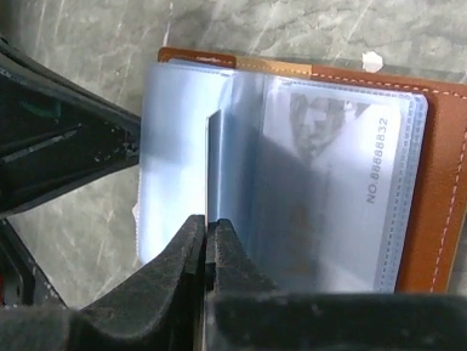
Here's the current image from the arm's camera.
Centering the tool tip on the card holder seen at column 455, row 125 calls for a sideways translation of 6.3 cm to the right.
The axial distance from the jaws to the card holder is 0.6 cm.
